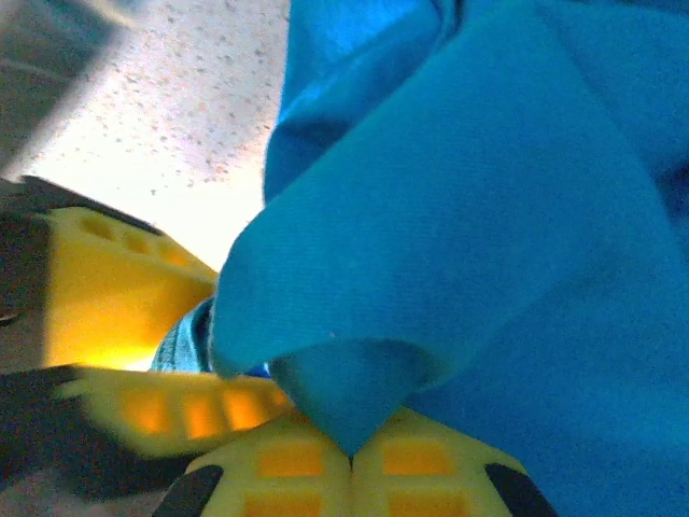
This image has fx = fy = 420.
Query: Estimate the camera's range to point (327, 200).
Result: 7.5 centimetres
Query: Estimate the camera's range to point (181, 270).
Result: 12.5 centimetres
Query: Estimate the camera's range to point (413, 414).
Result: 8.0 centimetres
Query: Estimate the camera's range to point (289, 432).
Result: 7.3 centimetres
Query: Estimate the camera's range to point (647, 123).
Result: 11.3 centimetres
